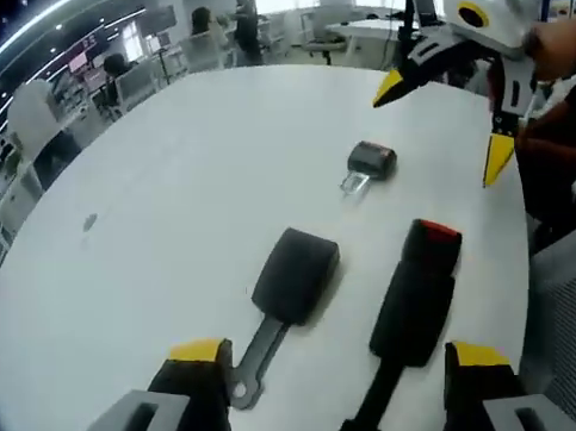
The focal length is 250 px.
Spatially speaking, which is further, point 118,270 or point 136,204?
point 136,204

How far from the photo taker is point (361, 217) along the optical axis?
0.246m

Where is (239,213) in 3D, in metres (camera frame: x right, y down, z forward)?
(-0.054, -0.002, 0.275)

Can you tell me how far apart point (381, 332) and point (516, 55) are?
0.267 meters

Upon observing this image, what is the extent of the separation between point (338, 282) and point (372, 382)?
88mm

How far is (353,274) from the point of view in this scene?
0.207 m

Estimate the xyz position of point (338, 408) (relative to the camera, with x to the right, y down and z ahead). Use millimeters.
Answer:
(28, 135, 136)

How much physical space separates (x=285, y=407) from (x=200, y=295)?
0.122 m

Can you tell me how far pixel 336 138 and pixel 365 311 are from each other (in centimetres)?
24.7

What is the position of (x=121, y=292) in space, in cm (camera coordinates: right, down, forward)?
(-18.7, 8.0, 22.4)

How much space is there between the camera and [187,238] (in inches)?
10.36

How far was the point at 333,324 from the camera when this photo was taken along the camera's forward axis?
181 millimetres

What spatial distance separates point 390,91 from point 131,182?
398 millimetres

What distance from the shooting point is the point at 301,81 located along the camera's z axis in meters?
0.536

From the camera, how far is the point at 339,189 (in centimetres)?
27.7

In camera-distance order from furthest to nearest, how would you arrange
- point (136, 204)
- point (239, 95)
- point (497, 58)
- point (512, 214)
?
point (239, 95) > point (136, 204) > point (512, 214) > point (497, 58)

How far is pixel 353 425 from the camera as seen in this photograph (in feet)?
0.404

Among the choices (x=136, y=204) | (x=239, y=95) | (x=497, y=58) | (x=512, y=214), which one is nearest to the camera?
(x=497, y=58)

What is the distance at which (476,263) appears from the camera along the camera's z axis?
0.187 meters

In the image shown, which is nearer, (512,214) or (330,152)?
(512,214)

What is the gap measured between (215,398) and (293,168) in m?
0.275

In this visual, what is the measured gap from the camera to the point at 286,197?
28.0cm

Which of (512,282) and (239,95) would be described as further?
(239,95)
